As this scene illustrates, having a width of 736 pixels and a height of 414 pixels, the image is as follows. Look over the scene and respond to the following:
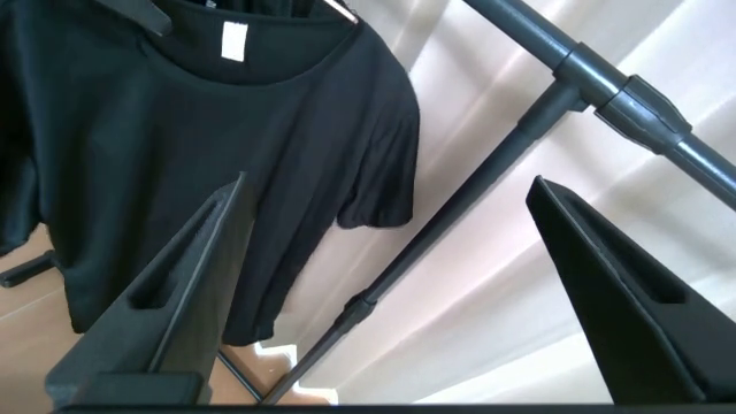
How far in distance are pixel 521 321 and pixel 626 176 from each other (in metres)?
0.312

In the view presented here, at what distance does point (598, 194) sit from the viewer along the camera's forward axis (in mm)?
480

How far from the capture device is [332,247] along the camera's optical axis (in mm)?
850

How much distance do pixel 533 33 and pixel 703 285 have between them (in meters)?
0.415

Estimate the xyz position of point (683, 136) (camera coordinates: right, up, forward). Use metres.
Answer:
(0.197, 0.043, 0.229)

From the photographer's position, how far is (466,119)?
0.524 metres

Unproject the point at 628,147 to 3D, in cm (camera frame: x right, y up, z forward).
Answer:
(30.9, 6.9, 43.4)

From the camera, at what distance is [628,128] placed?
0.779 ft

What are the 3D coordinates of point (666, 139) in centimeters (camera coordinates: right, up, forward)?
(18.9, 4.2, 23.1)

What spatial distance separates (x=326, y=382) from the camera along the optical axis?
125.4 centimetres

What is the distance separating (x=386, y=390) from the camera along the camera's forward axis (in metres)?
1.061

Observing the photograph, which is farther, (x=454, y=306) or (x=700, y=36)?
(x=454, y=306)

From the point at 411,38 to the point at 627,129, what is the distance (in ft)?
1.097

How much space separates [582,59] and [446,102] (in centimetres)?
29.3

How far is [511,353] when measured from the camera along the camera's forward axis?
2.314 feet

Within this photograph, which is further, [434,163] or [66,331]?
[66,331]

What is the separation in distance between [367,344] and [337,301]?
162mm

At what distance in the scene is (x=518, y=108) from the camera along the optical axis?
483mm

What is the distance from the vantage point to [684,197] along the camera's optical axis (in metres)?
0.422

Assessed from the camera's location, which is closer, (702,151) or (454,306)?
(702,151)

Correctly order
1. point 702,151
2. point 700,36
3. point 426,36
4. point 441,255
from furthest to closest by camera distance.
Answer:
1. point 441,255
2. point 426,36
3. point 700,36
4. point 702,151

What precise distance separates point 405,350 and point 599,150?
2.134ft

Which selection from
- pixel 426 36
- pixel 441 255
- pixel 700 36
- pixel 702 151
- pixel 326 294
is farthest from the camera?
pixel 326 294
